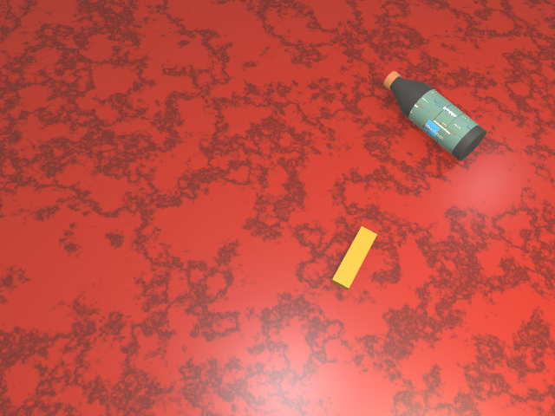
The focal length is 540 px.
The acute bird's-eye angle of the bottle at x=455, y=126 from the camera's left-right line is 49 degrees.
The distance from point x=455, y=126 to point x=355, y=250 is 26.1 centimeters.
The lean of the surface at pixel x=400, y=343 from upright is 90 degrees.
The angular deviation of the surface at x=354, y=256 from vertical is 90 degrees.
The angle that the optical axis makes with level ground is 58 degrees.
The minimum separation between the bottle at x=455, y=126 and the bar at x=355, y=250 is 19.5 centimeters.
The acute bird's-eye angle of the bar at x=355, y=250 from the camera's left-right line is 61 degrees.
